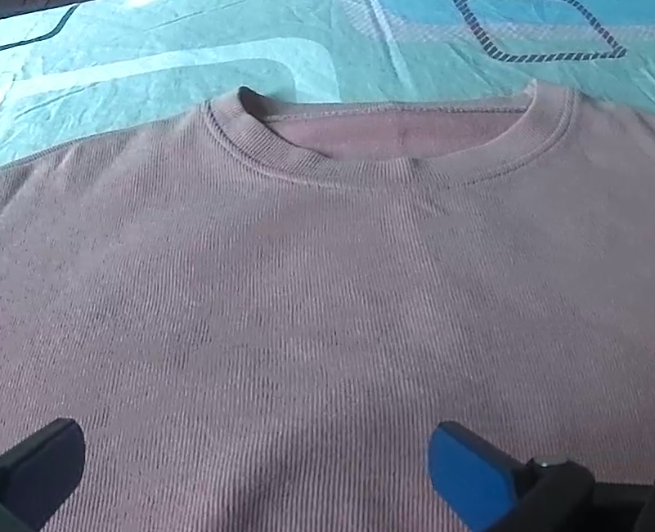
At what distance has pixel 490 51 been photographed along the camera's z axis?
1.213 ft

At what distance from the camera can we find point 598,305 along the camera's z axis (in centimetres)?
22.8

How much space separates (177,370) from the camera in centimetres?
21.7

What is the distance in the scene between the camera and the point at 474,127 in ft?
0.98

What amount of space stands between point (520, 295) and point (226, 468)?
130mm

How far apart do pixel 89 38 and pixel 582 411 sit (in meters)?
0.42

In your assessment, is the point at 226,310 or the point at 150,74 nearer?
the point at 226,310

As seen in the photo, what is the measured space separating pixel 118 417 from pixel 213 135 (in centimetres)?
16.0

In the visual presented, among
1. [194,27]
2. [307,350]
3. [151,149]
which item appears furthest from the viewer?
[194,27]

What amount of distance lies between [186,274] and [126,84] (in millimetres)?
187

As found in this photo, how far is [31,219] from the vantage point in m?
0.28

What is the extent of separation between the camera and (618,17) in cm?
40.8

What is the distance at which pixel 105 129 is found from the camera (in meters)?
0.34

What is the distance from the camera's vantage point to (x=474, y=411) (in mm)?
201

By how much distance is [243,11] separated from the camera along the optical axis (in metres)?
0.43

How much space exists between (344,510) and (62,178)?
0.747 ft

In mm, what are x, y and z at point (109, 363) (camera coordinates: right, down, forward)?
(-82, 37, 219)

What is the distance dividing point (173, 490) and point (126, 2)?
428mm

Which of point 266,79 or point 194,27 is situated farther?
point 194,27

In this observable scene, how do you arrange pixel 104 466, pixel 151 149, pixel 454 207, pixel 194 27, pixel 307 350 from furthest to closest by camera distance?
pixel 194 27
pixel 151 149
pixel 454 207
pixel 307 350
pixel 104 466

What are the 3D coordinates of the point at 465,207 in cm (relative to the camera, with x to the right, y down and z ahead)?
(6.2, -2.6, 26.7)

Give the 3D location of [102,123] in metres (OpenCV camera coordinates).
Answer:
(-0.133, -0.087, 0.342)

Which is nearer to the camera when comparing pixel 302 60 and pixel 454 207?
pixel 454 207
